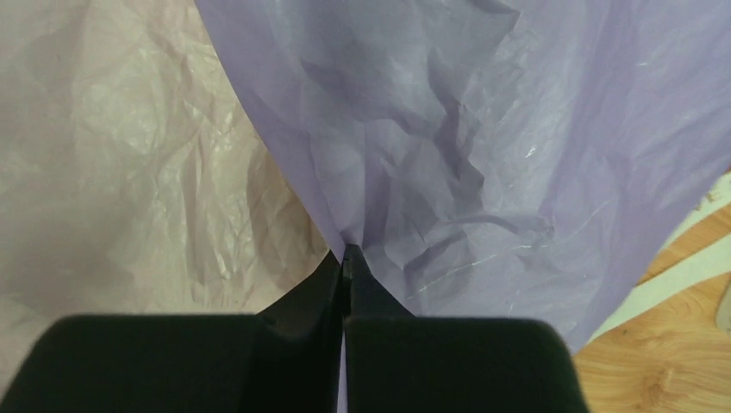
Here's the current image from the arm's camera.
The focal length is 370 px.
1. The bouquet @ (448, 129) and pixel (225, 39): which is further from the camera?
The bouquet @ (448, 129).
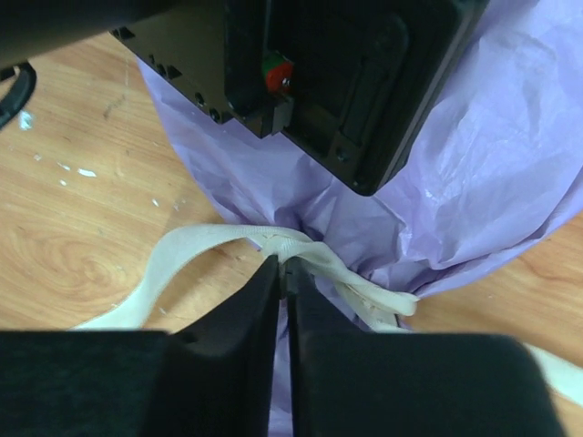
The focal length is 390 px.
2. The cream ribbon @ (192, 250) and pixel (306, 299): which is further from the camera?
The cream ribbon @ (192, 250).
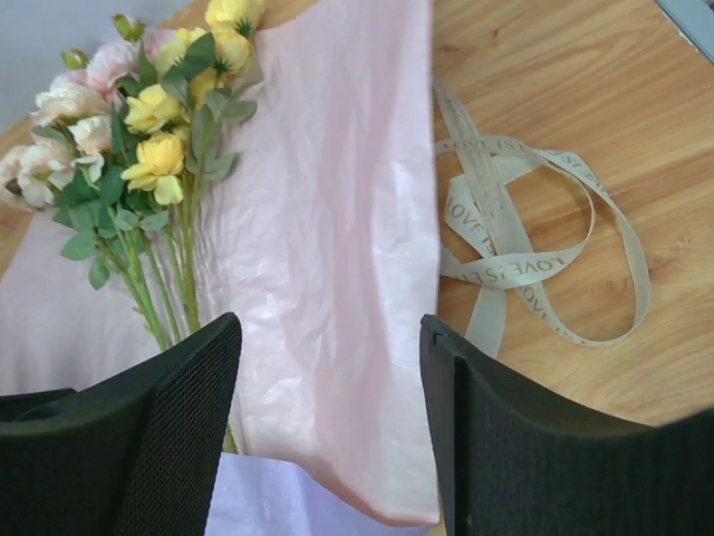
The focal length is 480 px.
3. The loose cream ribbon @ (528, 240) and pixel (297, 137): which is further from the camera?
Pixel (297, 137).
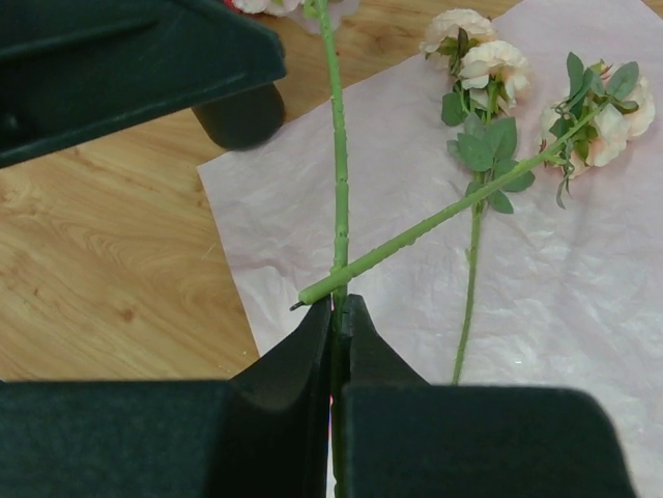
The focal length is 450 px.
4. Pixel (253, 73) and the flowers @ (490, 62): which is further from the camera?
The flowers @ (490, 62).
